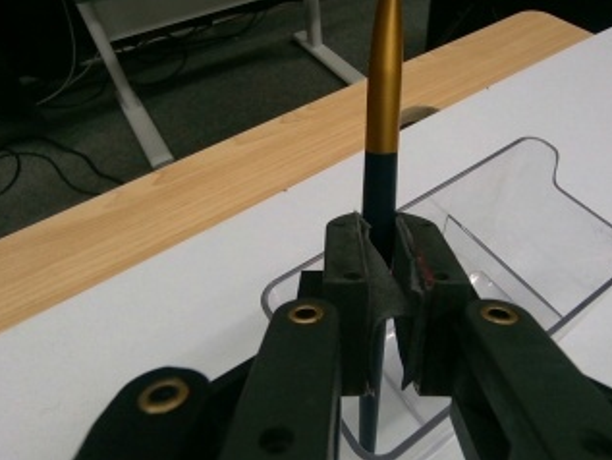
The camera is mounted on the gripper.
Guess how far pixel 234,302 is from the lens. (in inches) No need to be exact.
10in.
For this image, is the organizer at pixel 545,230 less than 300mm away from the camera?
Yep.
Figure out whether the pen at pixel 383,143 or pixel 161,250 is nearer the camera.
The pen at pixel 383,143.
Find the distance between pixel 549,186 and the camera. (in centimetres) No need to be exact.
17cm.
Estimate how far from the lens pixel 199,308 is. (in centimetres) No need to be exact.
25cm.
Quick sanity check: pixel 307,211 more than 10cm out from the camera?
Yep.
